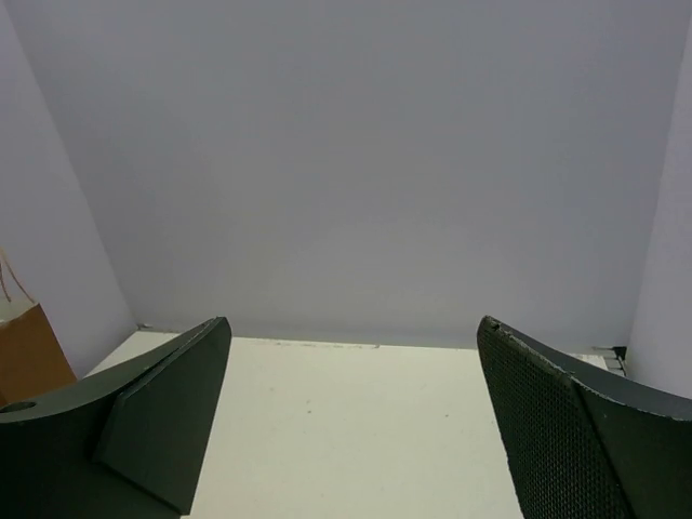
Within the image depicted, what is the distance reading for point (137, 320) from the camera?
116.1 centimetres

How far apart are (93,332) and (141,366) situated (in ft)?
3.654

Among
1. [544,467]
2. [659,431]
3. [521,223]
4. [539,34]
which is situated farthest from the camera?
[521,223]

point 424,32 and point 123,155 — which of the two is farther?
point 123,155

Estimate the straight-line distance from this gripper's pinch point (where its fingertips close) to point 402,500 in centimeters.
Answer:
55.7

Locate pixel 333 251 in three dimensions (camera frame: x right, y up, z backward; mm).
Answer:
(-45, 31, -900)

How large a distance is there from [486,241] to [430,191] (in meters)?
0.142

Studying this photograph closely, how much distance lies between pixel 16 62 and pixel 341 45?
669 millimetres

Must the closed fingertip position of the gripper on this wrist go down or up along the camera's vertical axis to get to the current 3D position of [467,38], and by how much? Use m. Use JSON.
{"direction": "up", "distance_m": 0.373}

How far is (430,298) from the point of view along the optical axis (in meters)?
0.893

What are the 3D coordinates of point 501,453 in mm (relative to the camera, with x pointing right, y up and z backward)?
(225, -288, -649)

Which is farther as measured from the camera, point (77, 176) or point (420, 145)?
point (77, 176)

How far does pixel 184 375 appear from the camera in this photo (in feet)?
0.363

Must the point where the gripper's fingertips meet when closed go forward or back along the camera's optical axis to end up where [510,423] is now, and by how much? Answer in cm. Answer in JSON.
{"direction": "back", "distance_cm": 3.1}

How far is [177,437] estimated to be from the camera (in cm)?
10.6

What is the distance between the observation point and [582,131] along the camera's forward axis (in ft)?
2.221

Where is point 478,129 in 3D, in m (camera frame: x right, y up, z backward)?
(0.209, 0.231, -0.715)

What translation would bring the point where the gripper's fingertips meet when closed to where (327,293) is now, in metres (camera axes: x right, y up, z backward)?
(-0.061, -0.043, -0.806)

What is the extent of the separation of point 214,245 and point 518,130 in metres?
0.677

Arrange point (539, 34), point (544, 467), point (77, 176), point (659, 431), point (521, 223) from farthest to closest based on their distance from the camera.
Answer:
1. point (77, 176)
2. point (521, 223)
3. point (539, 34)
4. point (544, 467)
5. point (659, 431)

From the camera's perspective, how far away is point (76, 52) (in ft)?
2.738

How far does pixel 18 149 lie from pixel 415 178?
31.40 inches

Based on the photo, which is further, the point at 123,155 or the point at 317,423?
the point at 123,155

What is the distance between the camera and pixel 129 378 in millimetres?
90

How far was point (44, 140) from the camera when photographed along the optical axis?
901 mm

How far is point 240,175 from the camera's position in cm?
87.2

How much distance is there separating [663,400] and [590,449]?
0.015 m
